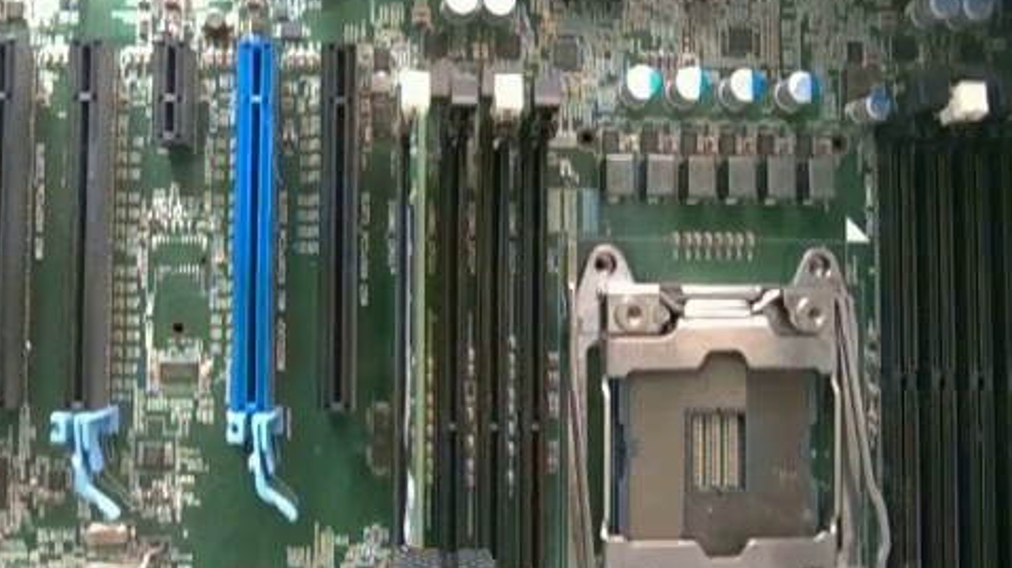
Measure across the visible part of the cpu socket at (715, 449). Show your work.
Real span: about 7.9 cm
Endpoints: (564, 451), (867, 448)
Span in the image = sqrt((867 - 564)^2 + (451 - 448)^2) = 303 px
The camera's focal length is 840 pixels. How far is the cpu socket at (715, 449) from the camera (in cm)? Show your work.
Depth = focal length * real span / span in the image = 840 * 7.9 / 303 = 21.9 cm
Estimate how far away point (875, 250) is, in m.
0.22
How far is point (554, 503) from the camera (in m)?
0.21
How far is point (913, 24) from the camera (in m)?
0.22
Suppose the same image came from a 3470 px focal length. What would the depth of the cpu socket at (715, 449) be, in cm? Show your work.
Depth = focal length * real span / span in the image = 3470 * 7.9 / 303 = 90.5 cm
